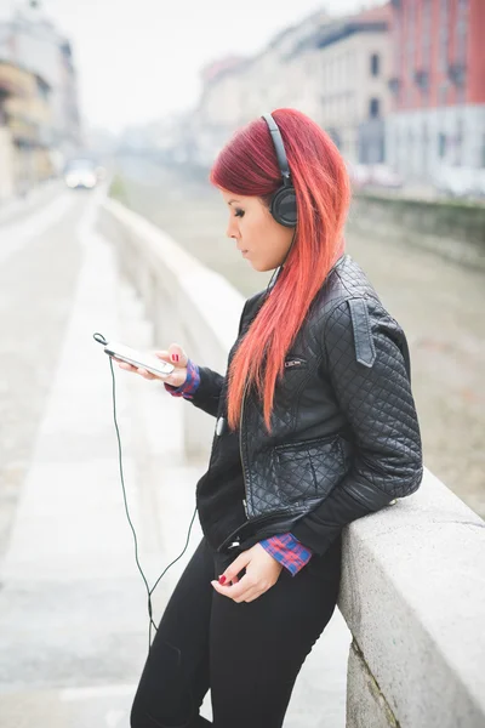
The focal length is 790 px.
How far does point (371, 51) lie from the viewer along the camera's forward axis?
157 ft

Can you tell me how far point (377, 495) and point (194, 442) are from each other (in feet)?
8.98

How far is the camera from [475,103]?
32.1 meters

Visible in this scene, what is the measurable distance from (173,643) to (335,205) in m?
1.09

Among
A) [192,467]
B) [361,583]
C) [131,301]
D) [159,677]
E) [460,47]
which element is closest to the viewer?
[361,583]

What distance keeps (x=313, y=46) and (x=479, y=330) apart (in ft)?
159

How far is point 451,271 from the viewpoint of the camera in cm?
1717

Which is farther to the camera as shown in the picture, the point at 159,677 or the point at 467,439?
the point at 467,439

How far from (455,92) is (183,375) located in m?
35.1

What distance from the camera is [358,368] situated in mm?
1507

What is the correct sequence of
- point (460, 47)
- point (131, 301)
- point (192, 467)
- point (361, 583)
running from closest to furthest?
1. point (361, 583)
2. point (192, 467)
3. point (131, 301)
4. point (460, 47)

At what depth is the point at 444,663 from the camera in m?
1.18

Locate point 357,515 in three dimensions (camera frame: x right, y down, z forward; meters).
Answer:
(0.23, 0.31, 1.59)

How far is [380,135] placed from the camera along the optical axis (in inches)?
1869

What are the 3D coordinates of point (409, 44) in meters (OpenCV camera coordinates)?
(8.27, -15.86, 38.97)

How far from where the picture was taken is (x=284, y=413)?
1616 millimetres

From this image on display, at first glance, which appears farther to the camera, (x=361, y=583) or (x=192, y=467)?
(x=192, y=467)

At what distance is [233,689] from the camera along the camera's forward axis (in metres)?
1.68

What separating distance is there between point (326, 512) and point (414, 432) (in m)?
0.24

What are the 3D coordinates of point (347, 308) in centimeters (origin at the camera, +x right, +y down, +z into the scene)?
(21, -11, 154)

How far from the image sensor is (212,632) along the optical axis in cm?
172

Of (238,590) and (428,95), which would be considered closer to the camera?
(238,590)

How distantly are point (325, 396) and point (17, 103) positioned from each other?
64517mm
